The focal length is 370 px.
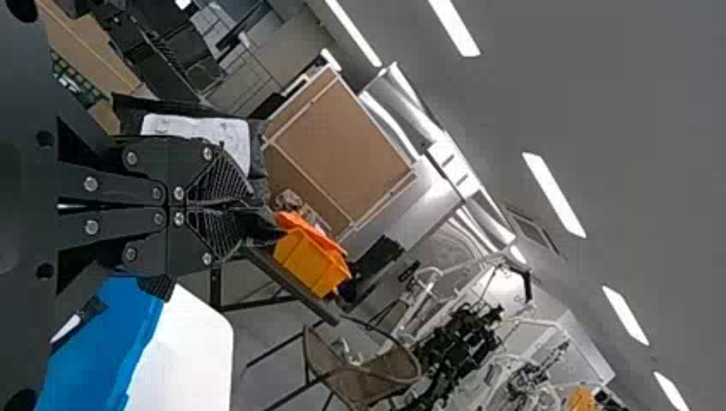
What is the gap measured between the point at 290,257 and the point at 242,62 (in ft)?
16.332

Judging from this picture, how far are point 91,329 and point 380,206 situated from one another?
3430 millimetres

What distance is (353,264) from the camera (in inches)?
209.53

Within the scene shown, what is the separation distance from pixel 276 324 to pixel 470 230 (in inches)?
134.10

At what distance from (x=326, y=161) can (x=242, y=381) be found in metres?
2.080

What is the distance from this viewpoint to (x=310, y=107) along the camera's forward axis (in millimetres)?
3345

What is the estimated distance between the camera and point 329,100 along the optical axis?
337.4 centimetres

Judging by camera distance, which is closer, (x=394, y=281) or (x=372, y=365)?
(x=372, y=365)

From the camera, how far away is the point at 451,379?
9.751ft

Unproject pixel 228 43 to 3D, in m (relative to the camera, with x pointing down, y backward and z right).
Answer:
(-2.590, -5.961, -2.251)

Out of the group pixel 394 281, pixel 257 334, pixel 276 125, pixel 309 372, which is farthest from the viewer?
pixel 394 281

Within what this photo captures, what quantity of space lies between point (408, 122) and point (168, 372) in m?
4.144

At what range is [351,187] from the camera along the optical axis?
369.7cm

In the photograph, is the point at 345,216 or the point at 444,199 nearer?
the point at 345,216

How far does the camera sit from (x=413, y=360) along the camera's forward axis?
2043 mm

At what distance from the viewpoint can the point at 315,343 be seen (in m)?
1.950

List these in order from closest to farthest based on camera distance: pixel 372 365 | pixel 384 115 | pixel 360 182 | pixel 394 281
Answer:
pixel 372 365
pixel 360 182
pixel 384 115
pixel 394 281

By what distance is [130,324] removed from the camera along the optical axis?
0.459 m

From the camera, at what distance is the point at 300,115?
3339 millimetres

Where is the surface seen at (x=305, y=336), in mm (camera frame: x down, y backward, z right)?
(688, -1923, -324)

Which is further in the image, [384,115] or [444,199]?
[444,199]

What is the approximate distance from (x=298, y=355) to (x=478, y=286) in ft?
9.781

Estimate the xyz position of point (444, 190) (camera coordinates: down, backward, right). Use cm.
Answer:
(-18.6, -531.9, 108.9)
